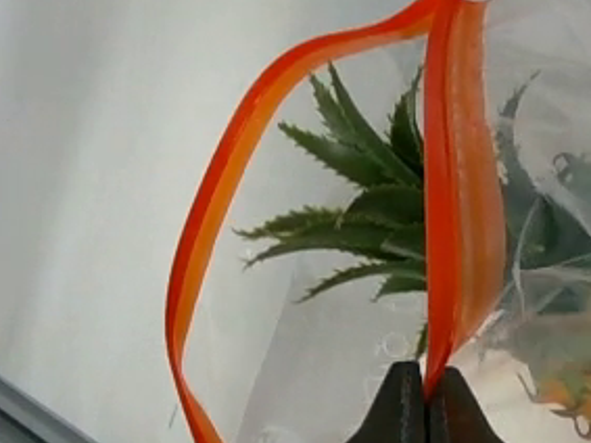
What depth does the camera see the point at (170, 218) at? About 48.2 cm.
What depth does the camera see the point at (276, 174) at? About 43.8 cm.
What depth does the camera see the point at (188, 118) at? About 47.5 cm.
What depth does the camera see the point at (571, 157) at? About 30.9 cm.
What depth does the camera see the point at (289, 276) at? About 43.2 cm.
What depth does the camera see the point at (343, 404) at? About 40.9 cm.
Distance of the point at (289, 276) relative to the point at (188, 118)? About 11.1 cm.
